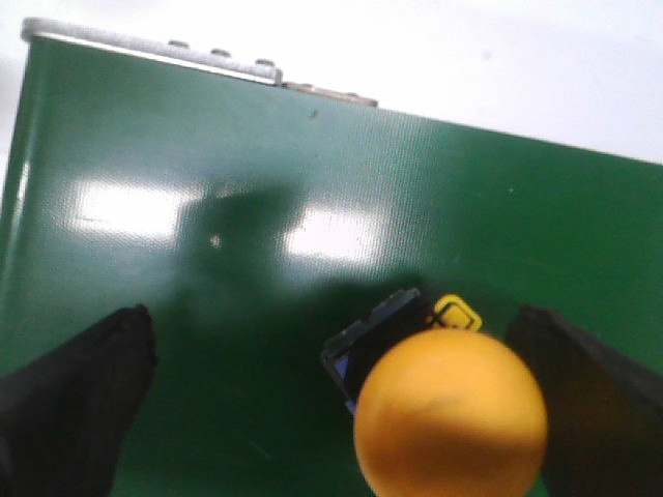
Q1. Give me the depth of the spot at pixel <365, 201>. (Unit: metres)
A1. 0.170 metres

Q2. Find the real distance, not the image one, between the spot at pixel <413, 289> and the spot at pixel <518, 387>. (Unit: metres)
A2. 0.079 metres

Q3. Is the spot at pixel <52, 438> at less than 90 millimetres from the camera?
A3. Yes

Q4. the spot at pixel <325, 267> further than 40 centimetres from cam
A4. No

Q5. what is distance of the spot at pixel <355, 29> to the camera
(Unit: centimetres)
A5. 23.9 centimetres

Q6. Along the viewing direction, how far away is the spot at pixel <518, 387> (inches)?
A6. 3.6 inches

